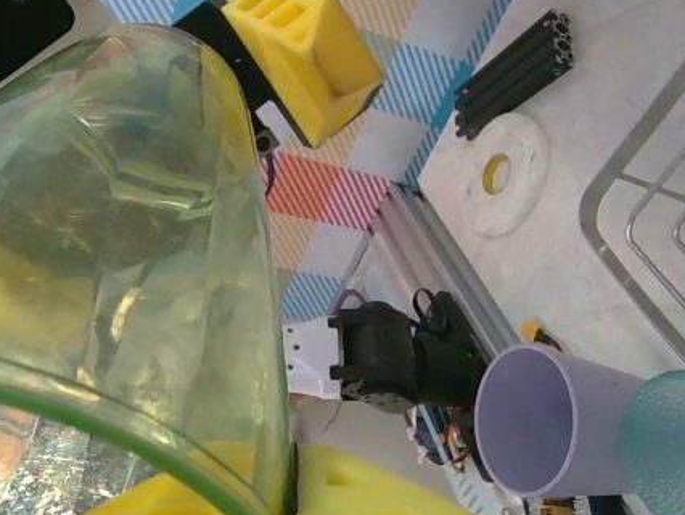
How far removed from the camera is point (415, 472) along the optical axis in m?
0.689

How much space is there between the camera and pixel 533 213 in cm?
60.3

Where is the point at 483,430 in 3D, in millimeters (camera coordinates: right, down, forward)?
(86, 108, 409)

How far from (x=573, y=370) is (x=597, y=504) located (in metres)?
0.156

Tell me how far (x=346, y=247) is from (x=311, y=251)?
5.2 centimetres

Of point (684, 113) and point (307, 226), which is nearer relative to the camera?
point (684, 113)

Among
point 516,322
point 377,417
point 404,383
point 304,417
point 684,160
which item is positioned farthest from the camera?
point 304,417

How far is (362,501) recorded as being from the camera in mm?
73

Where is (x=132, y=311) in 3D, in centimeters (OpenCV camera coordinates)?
(-2.5, 0.7, 7.4)

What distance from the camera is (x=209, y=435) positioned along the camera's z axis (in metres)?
0.069

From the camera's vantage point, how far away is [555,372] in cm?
40.7

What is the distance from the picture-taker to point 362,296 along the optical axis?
87.7 centimetres

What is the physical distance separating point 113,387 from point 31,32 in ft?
0.588

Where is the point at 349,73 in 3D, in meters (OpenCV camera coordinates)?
(0.002, -0.051, 0.174)

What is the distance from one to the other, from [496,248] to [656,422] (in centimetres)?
31.4

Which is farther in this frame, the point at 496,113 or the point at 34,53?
the point at 496,113

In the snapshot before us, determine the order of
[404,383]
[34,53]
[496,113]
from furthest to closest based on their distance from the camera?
[496,113]
[404,383]
[34,53]

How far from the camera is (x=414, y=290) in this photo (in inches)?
29.40

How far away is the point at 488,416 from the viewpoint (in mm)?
413

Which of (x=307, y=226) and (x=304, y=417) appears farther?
(x=304, y=417)

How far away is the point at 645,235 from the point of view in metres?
0.490

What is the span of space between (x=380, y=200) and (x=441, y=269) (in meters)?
0.196

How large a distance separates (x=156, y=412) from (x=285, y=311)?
0.892 meters
